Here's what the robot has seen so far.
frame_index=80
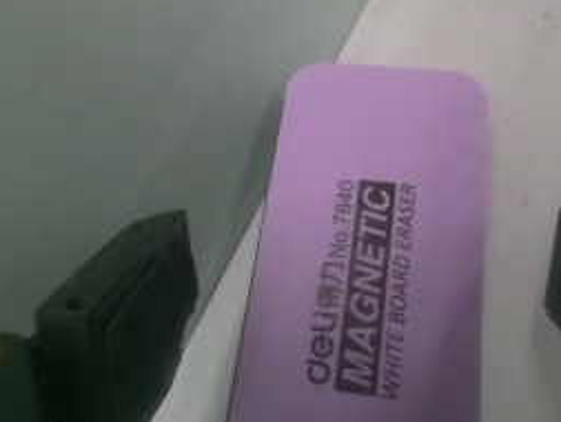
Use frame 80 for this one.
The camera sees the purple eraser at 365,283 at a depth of 105 millimeters.
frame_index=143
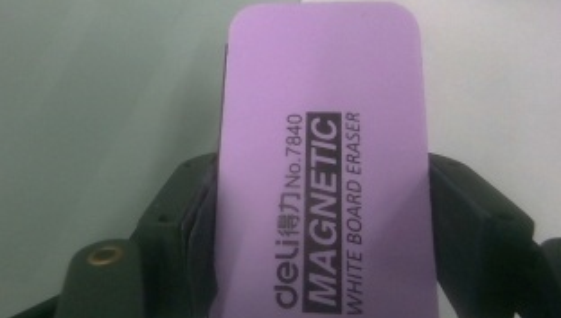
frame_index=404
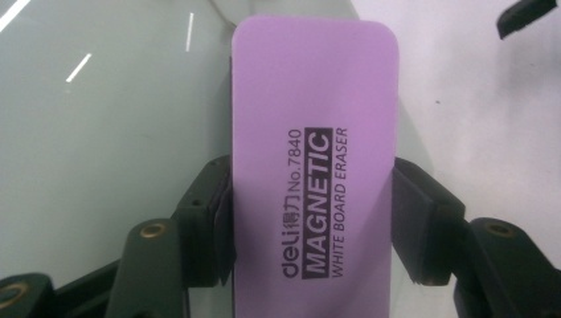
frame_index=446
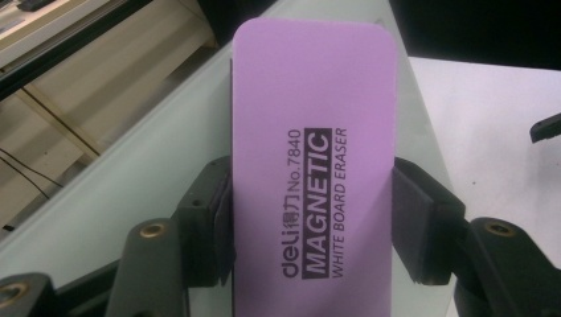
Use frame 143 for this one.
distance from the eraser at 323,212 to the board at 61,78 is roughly 71 millimeters
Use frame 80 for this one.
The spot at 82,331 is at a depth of 65 millimeters.
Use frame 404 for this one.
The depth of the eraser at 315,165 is 86 millimeters.
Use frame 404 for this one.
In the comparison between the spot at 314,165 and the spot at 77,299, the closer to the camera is the spot at 77,299.
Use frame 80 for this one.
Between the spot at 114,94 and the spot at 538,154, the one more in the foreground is the spot at 114,94.
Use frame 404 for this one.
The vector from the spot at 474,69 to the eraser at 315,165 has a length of 296 millimeters.
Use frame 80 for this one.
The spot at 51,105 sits 88 millimeters from the camera.
